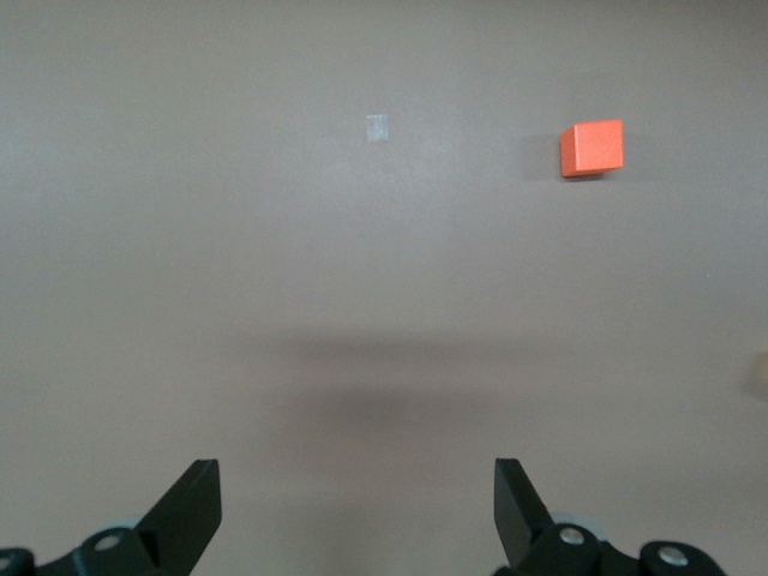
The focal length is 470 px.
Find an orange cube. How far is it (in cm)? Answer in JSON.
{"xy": [592, 148], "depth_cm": 48.7}
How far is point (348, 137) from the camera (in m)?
0.541
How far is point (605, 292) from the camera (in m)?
0.548
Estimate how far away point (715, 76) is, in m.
0.515
